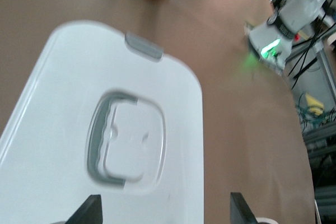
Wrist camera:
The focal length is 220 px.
How far in the gripper's pointing direction does the lid at pixel [67, 146] lie beyond the fingertips in m? Leave out the unit.
Answer: 0.068
Should the hand be moved left or right to match up with the lid at pixel [67, 146]?
Answer: left
Tell me whether the lid at pixel [67, 146] is above or below the gripper axis in the wrist view, and how far. Report lengths in m. Leave out the unit. Use signs: + is down.
Answer: -0.023
